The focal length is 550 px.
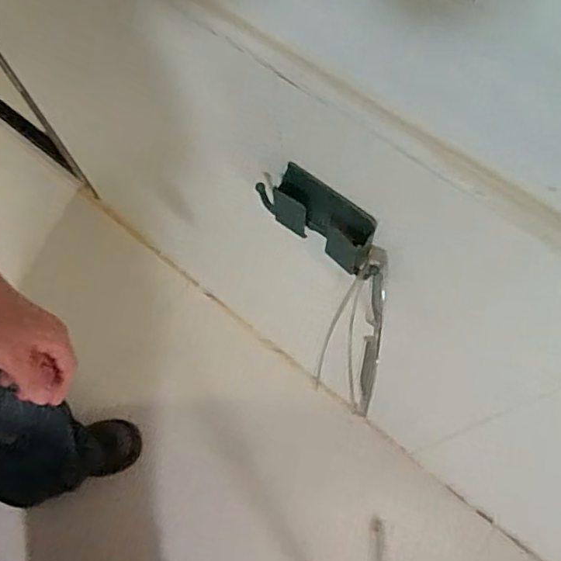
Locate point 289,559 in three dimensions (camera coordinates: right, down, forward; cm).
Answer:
(2.0, 50.1, 107.3)

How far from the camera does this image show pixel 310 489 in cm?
111.2

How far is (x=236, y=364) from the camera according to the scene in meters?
1.184

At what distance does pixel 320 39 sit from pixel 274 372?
35.54 inches

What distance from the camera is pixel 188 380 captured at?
1.173 metres

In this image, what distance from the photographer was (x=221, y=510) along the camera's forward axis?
3.628 ft

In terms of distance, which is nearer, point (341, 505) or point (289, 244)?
point (289, 244)

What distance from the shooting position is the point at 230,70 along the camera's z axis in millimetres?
416

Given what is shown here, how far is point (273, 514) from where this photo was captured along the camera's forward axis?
1104mm

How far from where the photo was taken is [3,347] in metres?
0.461

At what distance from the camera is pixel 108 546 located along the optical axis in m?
1.067

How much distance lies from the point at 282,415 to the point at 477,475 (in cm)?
39.4

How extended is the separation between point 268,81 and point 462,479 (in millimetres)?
949

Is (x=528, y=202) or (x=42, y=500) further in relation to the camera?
(x=42, y=500)

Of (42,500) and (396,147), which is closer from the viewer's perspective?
(396,147)

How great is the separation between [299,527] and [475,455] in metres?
0.363

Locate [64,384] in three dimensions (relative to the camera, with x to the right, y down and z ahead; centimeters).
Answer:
(-19.2, 9.0, 52.3)

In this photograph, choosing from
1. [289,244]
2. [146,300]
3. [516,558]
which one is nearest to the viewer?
[289,244]

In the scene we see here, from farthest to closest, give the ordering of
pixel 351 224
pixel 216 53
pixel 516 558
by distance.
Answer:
pixel 516 558
pixel 351 224
pixel 216 53

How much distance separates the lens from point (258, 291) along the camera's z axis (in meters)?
1.215

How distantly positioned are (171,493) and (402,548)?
43.9 centimetres

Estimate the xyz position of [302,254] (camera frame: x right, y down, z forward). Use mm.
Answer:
(27, -33, 645)

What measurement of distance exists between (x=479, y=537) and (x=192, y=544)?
1.746ft
